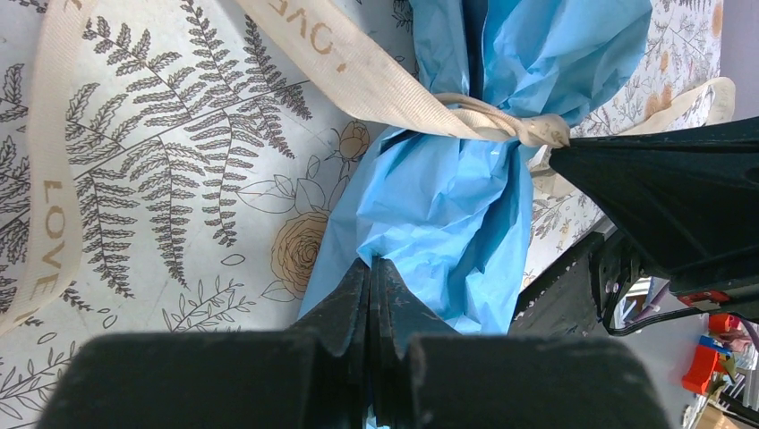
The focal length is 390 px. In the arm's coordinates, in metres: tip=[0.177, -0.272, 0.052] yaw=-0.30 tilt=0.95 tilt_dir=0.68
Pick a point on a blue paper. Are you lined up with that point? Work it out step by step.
Blue paper: pixel (433, 212)
Where the gripper would land if it went straight down: (322, 248)
Gap right in the image ≈ 0.023 m
Gap up in the image ≈ 0.021 m
Image right, in the arm's axes = (cos(yaw), sin(yaw)) = (cos(-0.30), sin(-0.30)) = (0.955, -0.296)
Image up, in the arm's axes = (-sin(yaw), cos(yaw)) = (0.296, 0.955)
Move = gap right · image right + gap up · image up = 0.023 · (0.955, -0.296) + 0.021 · (0.296, 0.955) = (0.028, 0.013) m
Goal = tip + move = (0.177, -0.272) + (0.028, 0.013) = (0.205, -0.259) m
Length of the move = √(0.028² + 0.013²) = 0.031 m
Lined up (within 0.02 m)? 0.031 ≥ 0.02, so no
